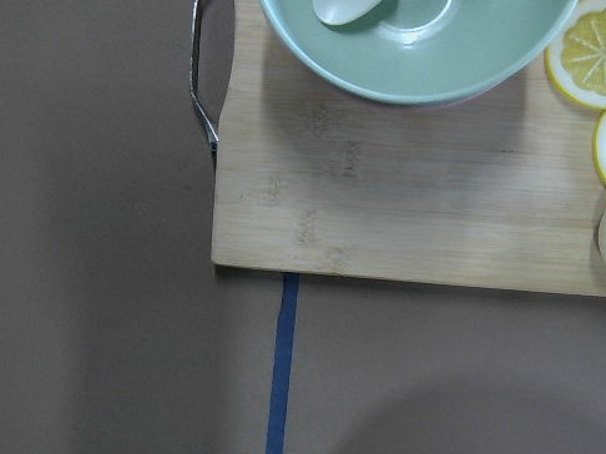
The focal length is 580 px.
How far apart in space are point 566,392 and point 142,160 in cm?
26.9

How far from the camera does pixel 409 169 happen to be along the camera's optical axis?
0.31 metres

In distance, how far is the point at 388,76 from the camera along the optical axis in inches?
10.51

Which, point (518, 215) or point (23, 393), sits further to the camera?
point (23, 393)

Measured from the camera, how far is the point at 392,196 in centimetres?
31.0

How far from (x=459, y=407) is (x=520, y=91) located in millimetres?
176

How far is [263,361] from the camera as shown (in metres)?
0.32

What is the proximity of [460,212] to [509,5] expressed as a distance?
0.343 feet

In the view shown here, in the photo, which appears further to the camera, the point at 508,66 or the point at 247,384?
the point at 247,384

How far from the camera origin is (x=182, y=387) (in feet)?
1.07

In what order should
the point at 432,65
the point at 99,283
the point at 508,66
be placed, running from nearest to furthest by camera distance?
1. the point at 508,66
2. the point at 432,65
3. the point at 99,283

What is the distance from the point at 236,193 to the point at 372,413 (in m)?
0.14

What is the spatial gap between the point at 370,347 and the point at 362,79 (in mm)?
148

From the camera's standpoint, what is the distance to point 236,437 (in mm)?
326

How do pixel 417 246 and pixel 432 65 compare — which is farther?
pixel 417 246

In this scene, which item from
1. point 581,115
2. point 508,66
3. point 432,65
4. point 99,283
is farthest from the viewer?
point 99,283

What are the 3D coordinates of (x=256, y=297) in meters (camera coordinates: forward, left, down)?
(0.322, 0.026, 0.039)

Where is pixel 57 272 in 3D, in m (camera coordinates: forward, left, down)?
(0.327, 0.138, 0.026)

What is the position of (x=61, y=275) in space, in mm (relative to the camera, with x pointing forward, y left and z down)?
(327, 136, 27)

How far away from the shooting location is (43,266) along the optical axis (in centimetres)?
32.7

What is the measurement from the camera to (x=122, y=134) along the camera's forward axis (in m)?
0.32

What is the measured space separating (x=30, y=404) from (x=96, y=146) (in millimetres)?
153

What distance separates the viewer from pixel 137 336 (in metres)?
0.33
